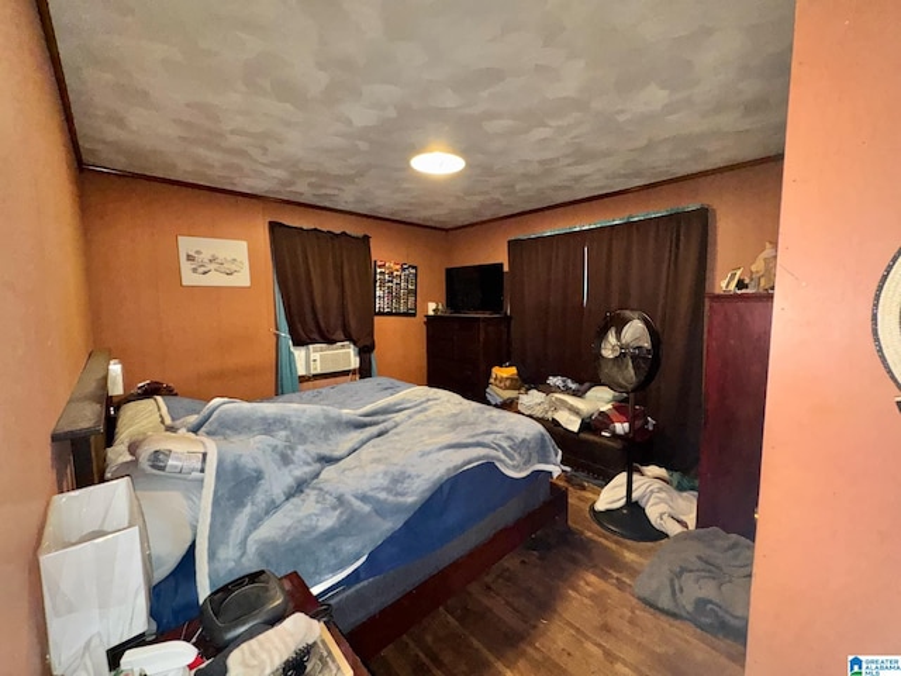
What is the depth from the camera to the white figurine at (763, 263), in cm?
208.0
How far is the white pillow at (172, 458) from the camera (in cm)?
120.5
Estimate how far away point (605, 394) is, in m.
3.17
